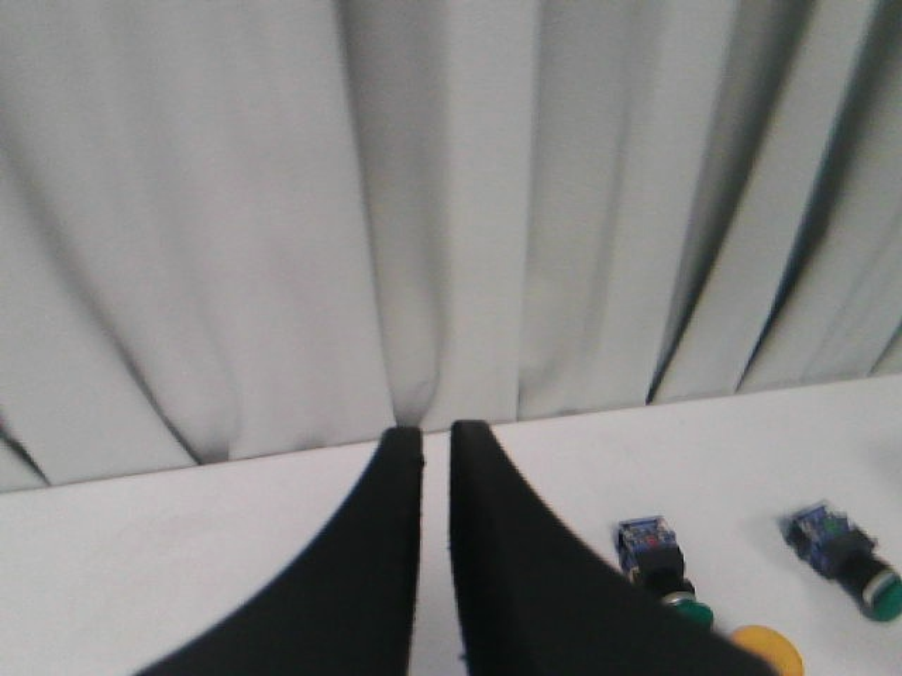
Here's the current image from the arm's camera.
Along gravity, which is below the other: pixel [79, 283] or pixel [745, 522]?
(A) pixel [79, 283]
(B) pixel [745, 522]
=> B
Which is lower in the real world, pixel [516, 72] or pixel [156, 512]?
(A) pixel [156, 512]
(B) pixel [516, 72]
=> A
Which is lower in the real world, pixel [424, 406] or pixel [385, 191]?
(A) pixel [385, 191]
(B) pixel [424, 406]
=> B
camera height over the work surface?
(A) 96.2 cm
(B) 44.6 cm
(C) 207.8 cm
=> B
